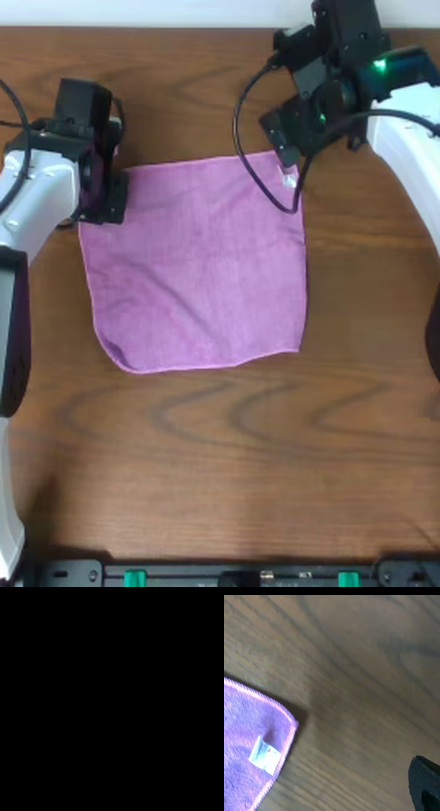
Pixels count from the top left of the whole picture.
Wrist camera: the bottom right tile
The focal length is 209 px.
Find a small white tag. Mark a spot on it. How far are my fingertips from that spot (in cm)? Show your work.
Where the fingertips would meet: at (306, 770), depth ~ 9.5 cm
Small white tag: at (264, 755), depth ~ 18.5 cm
Forward = object depth - fingertip depth = 18.5 - 9.5 = 9.0 cm
Right of the fingertips ~ -3.8 cm
Down from the fingertips ~ 1.9 cm
Straight-line distance = sqrt(forward**2 + right**2 + down**2) = sqrt(9.0**2 + (-3.8)**2 + 1.9**2) = 10.0 cm
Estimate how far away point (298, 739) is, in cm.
18.9
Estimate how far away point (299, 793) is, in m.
0.188
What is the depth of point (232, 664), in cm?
18.6
